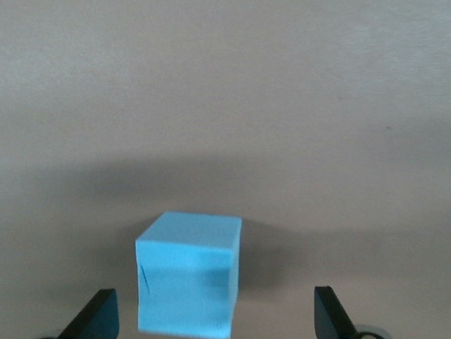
Q: How far in the gripper's pointing direction does the blue block lie beyond the fingertips?
A: 3 centimetres
Q: Lateral offset direction of the blue block relative to the TCP: left or right?
A: left
